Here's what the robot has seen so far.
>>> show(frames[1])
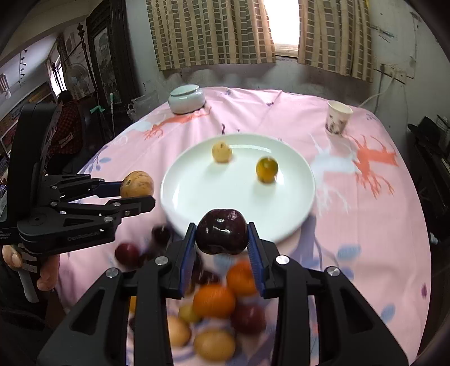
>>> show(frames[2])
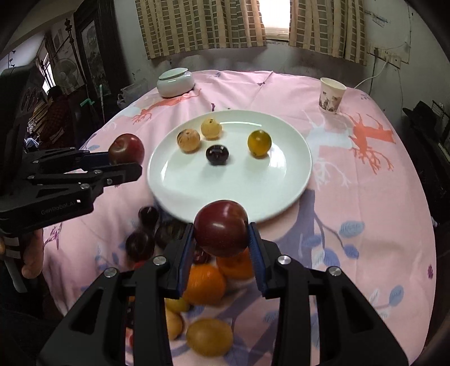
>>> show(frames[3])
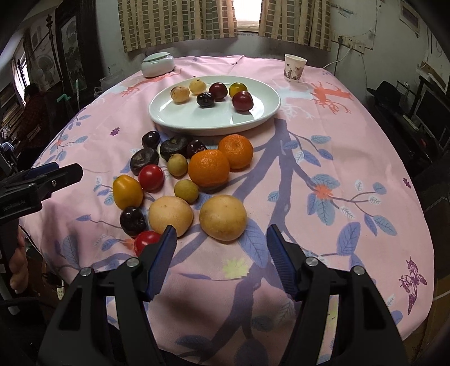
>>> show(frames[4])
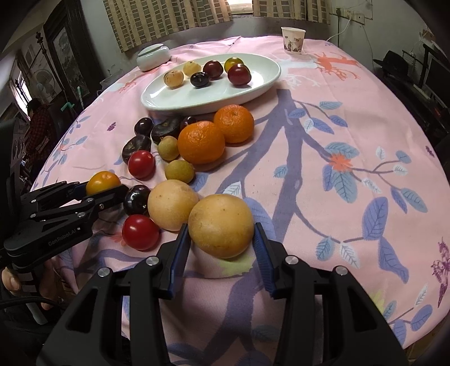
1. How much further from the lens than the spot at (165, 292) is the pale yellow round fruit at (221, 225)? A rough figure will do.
4cm
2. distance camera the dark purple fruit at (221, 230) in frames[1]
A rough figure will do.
10cm
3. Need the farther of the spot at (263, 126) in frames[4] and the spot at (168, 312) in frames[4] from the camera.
the spot at (263, 126) in frames[4]
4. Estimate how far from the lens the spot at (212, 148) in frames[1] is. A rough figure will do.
36cm
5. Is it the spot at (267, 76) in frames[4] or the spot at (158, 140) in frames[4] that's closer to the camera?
the spot at (158, 140) in frames[4]
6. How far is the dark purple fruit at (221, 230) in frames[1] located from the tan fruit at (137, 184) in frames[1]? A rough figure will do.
11cm
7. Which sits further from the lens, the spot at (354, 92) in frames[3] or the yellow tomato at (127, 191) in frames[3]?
the spot at (354, 92) in frames[3]
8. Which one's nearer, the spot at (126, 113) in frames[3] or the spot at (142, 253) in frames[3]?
the spot at (142, 253) in frames[3]
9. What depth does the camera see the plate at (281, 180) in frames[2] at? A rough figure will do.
24cm
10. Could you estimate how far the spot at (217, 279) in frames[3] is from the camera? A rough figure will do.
13cm
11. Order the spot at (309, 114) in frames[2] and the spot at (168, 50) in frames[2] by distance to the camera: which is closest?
the spot at (309, 114) in frames[2]
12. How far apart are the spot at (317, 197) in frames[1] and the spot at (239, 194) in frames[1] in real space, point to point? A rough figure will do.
14cm
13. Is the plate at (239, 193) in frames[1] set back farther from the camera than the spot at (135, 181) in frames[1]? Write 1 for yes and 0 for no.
1
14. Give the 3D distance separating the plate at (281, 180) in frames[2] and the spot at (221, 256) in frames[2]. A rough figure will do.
17cm
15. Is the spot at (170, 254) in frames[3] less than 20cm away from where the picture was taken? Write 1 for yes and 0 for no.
1
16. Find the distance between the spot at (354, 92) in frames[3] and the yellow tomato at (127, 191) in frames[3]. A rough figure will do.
149cm
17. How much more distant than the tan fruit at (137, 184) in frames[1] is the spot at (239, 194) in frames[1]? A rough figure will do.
12cm
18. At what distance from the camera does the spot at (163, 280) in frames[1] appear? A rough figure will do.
6cm
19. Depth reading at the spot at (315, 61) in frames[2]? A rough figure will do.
75cm
